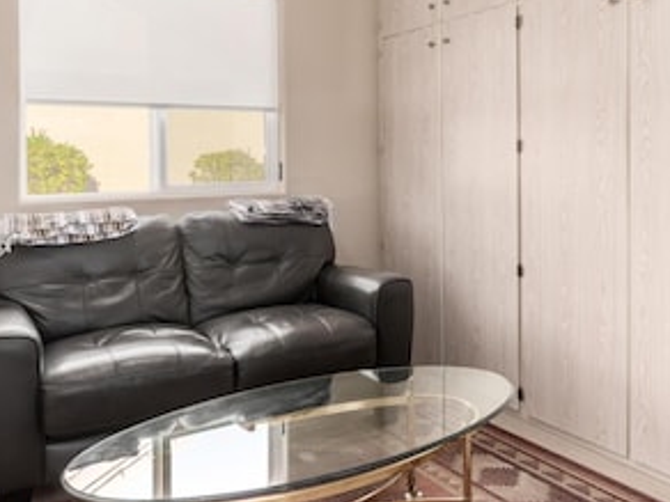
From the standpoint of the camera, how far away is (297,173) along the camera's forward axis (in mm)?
4126

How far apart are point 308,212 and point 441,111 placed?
2.87 feet

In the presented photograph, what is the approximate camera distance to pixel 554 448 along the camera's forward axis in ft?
10.1

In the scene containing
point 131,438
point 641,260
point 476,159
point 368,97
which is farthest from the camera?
point 368,97

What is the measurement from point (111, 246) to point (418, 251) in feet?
5.08

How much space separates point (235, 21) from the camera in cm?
390

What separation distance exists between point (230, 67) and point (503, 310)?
1921 millimetres

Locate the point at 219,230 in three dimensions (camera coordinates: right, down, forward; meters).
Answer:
(-0.53, -0.11, 3.64)

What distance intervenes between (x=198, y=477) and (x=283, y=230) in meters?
1.92

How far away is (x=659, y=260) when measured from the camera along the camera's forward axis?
2586 millimetres

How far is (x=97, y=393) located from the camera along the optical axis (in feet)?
8.96

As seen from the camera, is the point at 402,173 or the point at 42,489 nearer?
the point at 42,489

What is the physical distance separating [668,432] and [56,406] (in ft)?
7.09

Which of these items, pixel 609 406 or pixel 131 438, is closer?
pixel 131 438

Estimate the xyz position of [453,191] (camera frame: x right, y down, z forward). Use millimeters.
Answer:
(622, -312, 3701)

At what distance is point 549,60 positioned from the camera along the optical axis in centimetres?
299

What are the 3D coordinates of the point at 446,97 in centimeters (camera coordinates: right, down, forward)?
(59, -81, 369)

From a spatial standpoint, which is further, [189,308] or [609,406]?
[189,308]

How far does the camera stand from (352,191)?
4.31 meters

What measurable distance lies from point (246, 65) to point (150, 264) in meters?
1.20

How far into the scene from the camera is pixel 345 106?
4.23m

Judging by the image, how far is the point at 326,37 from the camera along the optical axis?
162 inches

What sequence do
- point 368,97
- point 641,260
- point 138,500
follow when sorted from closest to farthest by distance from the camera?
point 138,500, point 641,260, point 368,97
